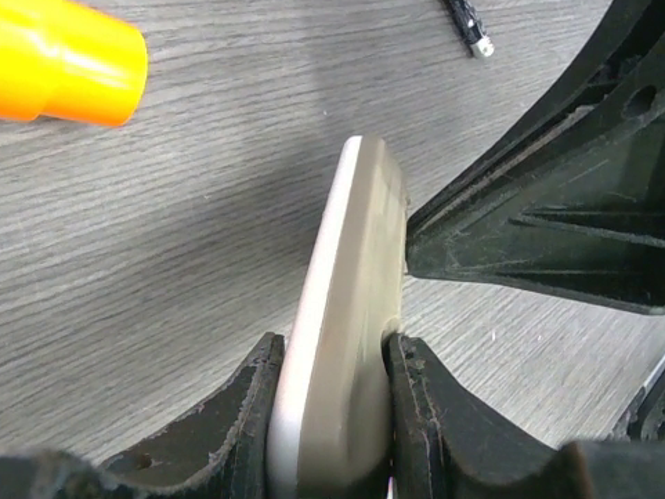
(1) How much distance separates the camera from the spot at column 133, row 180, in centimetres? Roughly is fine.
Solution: 16 centimetres
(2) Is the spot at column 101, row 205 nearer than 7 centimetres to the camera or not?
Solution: no
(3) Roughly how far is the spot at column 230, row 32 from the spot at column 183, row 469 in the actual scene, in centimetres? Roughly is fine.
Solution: 15 centimetres
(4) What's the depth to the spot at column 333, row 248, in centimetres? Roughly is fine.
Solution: 14 centimetres
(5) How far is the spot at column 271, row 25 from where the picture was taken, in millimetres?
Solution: 198 millimetres
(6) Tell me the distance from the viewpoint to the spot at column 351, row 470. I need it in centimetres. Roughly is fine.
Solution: 10 centimetres
